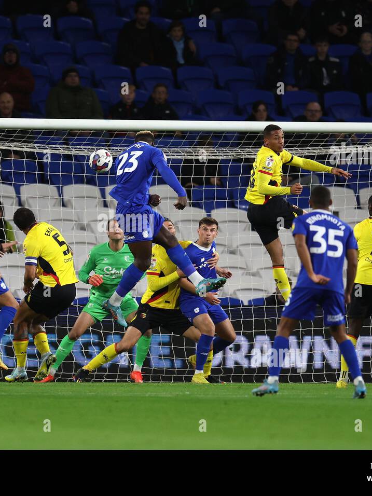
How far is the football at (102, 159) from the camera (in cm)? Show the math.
Edges: (100, 149), (100, 173)
Real size ≈ 27.4 cm
Size in the image = 173 - 149 = 24 px
Focal length ≈ 920 px
Distance = focal length * real size / size in the image = 920 * 27.4 / 24 = 1050.3 cm
